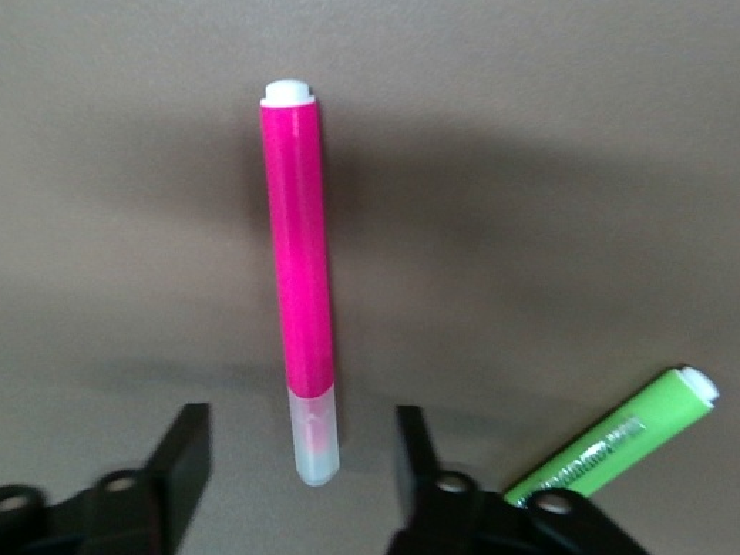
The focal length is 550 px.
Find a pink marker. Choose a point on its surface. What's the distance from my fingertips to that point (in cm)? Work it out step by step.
Where the fingertips would meet: pixel (301, 433), depth ≈ 16.4 cm
Pink marker: pixel (289, 106), depth ≈ 14.7 cm
Forward = object depth - fingertip depth = 14.7 - 16.4 = -1.7 cm
Right of the fingertips ≈ -0.2 cm
Down from the fingertips ≈ -9.4 cm
Distance = √(forward² + right² + down²) = √((-1.7)² + (-0.2)² + (-9.4)²) = 9.6 cm
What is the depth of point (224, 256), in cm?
17.4
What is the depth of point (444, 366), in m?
0.184
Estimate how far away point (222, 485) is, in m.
0.205
